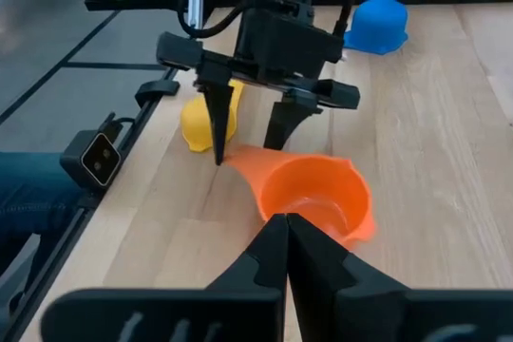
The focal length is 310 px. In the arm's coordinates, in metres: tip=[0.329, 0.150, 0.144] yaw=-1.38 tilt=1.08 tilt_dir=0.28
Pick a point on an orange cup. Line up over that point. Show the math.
Orange cup: pixel (311, 185)
Where the gripper would land: (299, 332)
Error right in the image ≈ 0.021 m
Error up in the image ≈ 0.108 m
Image right, in the arm's axes = (cos(yaw), sin(yaw)) = (cos(-1.38), sin(-1.38)) = (0.190, -0.982)
Image up, in the arm's axes = (-sin(yaw), cos(yaw)) = (0.982, 0.190)
Move = error right × image right + error up × image up = 0.021 × (0.190, -0.982) + 0.108 × (0.982, 0.190) = (0.110, 0.000) m
New position = tip + move = (0.329, 0.150) + (0.110, 0.000) = (0.439, 0.150) m
Length of the move = √(0.110² + 0.000²) = 0.110 m
Already lined up (within 0.02 m)? 0.110 ≥ 0.02, so no
